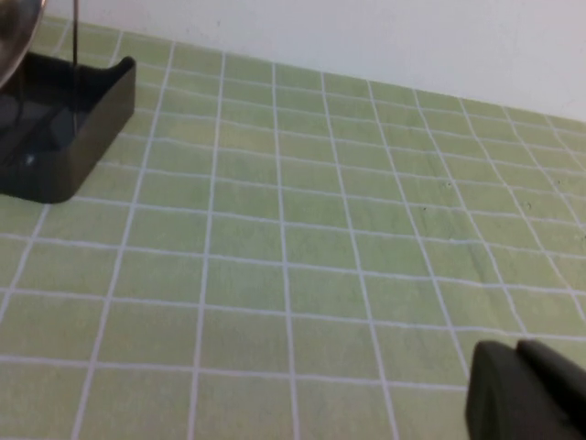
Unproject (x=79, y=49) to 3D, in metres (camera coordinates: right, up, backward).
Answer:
(-0.183, 0.159, -0.485)

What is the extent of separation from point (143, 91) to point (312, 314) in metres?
0.253

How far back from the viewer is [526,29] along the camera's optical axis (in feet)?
1.753

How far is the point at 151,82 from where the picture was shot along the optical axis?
469 millimetres

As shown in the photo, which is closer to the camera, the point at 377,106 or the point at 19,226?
the point at 19,226

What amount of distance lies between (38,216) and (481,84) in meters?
0.441

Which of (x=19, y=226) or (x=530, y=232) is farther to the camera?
(x=530, y=232)

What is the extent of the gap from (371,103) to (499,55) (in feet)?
0.461

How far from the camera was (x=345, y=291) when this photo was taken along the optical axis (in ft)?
1.093

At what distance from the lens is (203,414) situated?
0.255 m

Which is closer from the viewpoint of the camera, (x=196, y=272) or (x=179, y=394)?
(x=179, y=394)

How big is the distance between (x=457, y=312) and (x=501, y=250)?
82mm

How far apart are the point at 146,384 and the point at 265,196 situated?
0.542 feet

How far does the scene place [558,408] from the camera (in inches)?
3.50

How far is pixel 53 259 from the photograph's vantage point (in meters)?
0.304

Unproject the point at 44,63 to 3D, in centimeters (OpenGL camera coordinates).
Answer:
(-18.4, 12.5, -41.7)

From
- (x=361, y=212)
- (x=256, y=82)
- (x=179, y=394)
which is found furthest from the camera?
(x=256, y=82)

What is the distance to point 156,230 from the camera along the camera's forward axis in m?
0.338

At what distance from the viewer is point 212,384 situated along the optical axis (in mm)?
267

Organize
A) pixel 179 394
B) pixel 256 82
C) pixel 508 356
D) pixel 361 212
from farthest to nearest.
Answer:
1. pixel 256 82
2. pixel 361 212
3. pixel 179 394
4. pixel 508 356

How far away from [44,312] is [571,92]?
0.540 metres

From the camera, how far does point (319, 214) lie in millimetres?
383

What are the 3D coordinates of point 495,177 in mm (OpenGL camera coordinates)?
(173, 46, -472)
